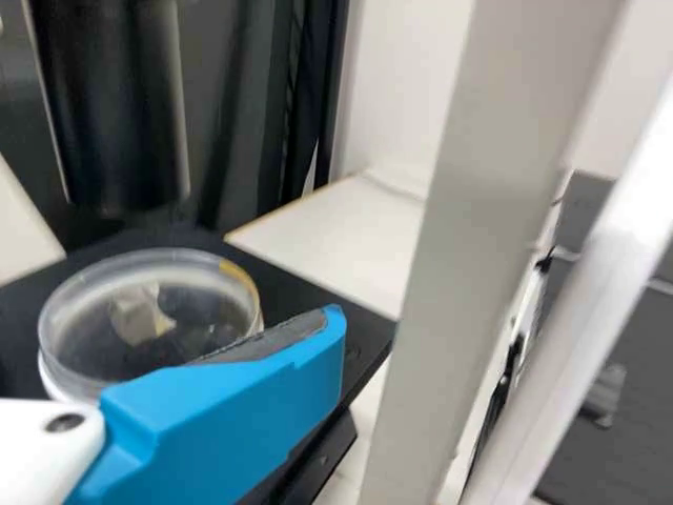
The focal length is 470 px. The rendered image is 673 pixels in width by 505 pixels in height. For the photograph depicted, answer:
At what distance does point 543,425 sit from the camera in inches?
6.94

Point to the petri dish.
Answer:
(206, 332)
